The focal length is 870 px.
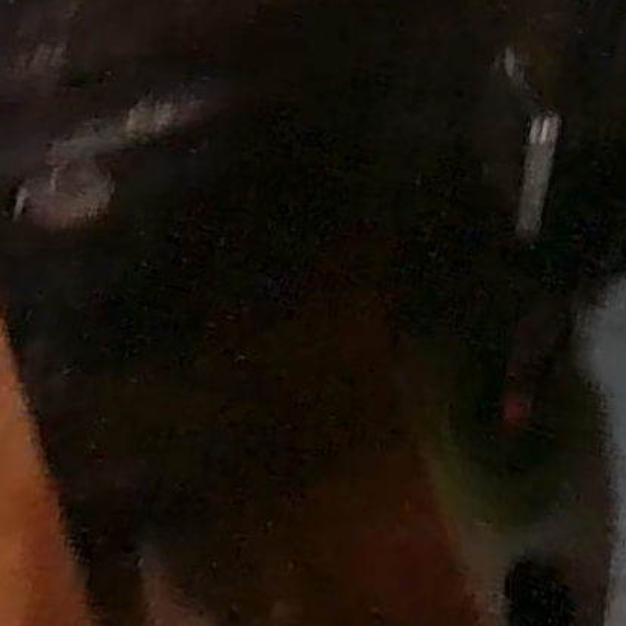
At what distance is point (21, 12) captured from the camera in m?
0.712

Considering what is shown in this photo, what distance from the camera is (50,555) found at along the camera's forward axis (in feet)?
2.732

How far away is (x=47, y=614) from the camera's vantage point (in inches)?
31.91

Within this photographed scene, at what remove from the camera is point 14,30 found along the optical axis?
2.347ft
